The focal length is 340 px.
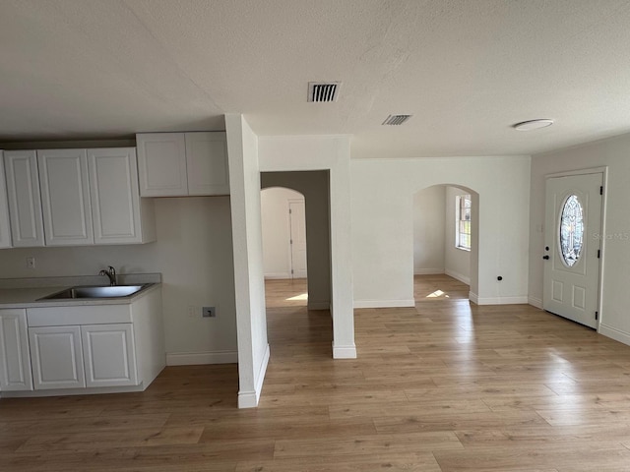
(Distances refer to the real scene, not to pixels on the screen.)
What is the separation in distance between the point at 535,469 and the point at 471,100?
2.47 m

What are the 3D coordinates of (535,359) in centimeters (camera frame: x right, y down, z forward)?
(234, 131, 358)

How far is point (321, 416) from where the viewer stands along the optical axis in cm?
269

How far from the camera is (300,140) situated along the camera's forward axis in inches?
137

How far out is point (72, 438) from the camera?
252cm

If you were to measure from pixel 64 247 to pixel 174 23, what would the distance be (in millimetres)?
3134

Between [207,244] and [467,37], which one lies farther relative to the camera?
[207,244]

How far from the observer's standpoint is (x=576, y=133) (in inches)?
143

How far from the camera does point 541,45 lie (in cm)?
163

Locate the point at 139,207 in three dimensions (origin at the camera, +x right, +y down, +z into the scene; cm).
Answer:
(-167, -27, 321)

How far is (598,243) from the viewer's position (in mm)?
4227

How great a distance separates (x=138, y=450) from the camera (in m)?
2.36

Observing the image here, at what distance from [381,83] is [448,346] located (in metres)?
3.18

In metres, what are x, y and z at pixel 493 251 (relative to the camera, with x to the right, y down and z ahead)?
(2.93, 0.25, 5.52)

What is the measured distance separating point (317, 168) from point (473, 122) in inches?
60.2

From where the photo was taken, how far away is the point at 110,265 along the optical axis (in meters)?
3.56

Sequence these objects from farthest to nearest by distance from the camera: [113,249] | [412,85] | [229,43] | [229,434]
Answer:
[113,249]
[229,434]
[412,85]
[229,43]

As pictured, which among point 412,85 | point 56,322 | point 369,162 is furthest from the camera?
point 369,162

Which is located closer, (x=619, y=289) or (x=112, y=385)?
(x=112, y=385)

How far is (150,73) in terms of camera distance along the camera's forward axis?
1.82 m

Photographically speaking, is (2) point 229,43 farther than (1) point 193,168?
No

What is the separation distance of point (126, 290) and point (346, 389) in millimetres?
2412

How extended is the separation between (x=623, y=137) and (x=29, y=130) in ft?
19.9
